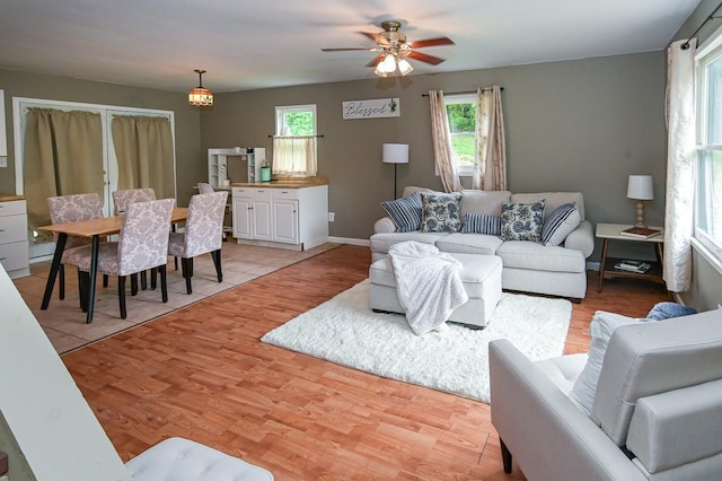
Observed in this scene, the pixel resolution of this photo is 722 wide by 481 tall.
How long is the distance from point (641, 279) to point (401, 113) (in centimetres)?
348

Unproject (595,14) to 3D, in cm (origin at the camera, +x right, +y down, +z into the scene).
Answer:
(179, -173, 368)

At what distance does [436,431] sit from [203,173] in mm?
7148

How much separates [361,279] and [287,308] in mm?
1198

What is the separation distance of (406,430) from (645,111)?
4.52 metres

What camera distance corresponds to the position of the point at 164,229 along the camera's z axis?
421 centimetres

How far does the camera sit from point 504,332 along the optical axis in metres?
3.59

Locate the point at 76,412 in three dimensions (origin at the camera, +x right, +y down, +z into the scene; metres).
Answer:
(-0.39, 0.23, 0.66)

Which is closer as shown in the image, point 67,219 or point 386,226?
point 67,219

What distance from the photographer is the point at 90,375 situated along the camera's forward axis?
2998mm

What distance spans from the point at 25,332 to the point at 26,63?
6214 mm

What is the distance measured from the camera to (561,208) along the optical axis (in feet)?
15.6

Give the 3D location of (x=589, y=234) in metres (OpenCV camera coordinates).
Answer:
(2.16, -0.06, 4.57)

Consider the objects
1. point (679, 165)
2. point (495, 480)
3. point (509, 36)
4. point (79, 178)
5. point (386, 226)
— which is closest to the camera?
point (495, 480)

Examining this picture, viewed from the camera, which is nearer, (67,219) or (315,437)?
(315,437)

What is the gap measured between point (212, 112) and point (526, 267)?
5.90 metres

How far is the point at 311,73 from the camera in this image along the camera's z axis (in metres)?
6.21

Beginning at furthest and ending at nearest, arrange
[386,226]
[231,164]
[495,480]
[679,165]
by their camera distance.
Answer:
[231,164] > [386,226] > [679,165] > [495,480]

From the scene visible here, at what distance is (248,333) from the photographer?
12.0 feet

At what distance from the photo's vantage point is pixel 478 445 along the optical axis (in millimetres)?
2260

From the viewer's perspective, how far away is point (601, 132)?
17.5 ft

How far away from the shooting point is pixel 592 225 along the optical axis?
5383mm

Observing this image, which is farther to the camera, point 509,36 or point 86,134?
point 86,134
